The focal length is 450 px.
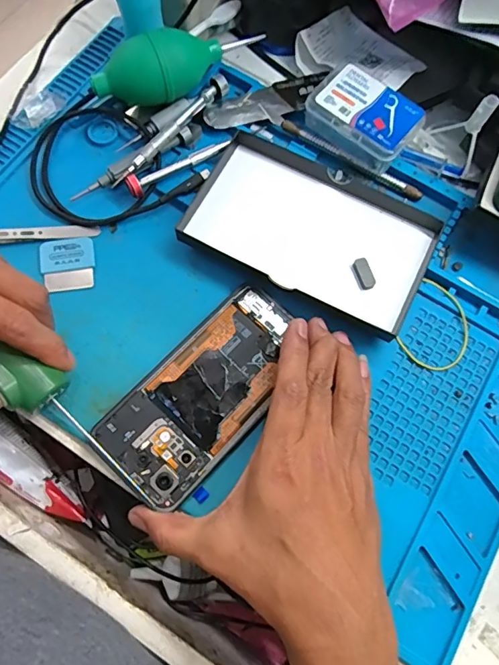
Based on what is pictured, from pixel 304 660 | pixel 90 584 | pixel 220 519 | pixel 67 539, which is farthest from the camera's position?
pixel 67 539

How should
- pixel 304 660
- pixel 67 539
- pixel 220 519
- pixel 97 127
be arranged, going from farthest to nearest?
pixel 97 127, pixel 67 539, pixel 220 519, pixel 304 660

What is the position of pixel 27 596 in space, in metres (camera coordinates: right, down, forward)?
(-0.136, 0.162, 0.278)

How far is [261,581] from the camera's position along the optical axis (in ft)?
0.800

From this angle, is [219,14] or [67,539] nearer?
[67,539]

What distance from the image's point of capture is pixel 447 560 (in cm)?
29.5

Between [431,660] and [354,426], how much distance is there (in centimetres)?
15.0

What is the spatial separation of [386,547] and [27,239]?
1.106 ft

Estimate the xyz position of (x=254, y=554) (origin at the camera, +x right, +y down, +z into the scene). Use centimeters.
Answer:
(0.3, 12.2, 24.8)

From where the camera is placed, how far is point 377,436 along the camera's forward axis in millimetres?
318

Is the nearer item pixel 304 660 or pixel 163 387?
pixel 304 660

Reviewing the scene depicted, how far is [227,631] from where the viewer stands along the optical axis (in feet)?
1.192

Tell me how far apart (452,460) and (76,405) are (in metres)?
0.262

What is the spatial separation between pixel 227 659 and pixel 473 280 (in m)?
0.331

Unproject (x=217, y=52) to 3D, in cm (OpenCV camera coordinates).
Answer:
(-2.6, -22.6, 36.7)

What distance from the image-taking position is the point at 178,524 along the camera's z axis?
0.275m

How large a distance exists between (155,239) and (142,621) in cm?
26.9

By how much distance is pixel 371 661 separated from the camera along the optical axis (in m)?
0.228

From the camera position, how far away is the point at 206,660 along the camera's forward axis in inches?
11.59

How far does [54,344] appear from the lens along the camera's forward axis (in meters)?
0.278

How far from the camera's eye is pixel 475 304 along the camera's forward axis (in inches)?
13.76

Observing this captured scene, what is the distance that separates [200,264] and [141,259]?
0.152 feet
